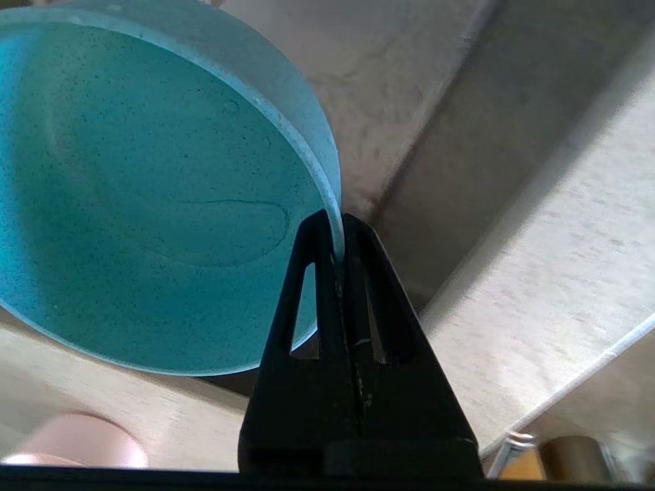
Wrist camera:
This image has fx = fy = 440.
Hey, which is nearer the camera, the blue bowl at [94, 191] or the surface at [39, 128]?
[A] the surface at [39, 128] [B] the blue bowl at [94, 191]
A
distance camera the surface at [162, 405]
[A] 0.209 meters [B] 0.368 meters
B
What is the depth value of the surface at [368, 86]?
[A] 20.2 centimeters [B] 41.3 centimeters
B
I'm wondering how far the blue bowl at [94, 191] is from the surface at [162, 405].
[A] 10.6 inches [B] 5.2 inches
A
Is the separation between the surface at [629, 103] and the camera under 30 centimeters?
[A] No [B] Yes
B
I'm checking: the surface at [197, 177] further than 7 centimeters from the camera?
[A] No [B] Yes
B
